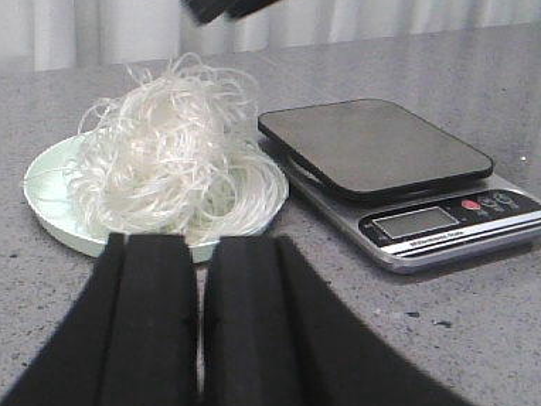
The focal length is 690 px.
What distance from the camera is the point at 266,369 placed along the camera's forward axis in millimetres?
88

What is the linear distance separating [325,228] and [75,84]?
35.4 cm

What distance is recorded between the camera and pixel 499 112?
0.717 meters

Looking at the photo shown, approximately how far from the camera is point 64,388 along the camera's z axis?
3.01 inches

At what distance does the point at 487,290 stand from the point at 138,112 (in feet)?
0.797

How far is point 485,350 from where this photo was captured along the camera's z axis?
39.5cm

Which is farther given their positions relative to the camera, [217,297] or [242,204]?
[242,204]

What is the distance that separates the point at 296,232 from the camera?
18.79 inches

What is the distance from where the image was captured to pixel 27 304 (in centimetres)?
38.9

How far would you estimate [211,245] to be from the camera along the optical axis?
1.377 ft

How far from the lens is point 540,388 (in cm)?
37.5

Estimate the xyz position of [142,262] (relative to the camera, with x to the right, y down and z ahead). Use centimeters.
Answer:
(-1.9, 0.9, 10.5)

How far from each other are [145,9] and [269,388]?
2.375 feet

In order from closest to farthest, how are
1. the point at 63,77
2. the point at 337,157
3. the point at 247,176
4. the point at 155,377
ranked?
the point at 155,377, the point at 247,176, the point at 337,157, the point at 63,77

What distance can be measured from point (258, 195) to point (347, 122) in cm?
13.6

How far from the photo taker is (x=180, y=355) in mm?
86

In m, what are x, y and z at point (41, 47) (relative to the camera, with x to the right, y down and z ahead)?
(-0.245, -0.166, 0.716)

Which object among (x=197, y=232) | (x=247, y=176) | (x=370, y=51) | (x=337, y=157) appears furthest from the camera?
(x=370, y=51)

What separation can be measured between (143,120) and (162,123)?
1.2 centimetres

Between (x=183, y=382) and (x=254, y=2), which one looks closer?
(x=183, y=382)

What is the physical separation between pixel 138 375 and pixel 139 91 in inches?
16.17

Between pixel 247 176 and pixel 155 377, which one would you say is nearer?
pixel 155 377

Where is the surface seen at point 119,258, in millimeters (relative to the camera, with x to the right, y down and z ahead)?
(-23, 8, 106)
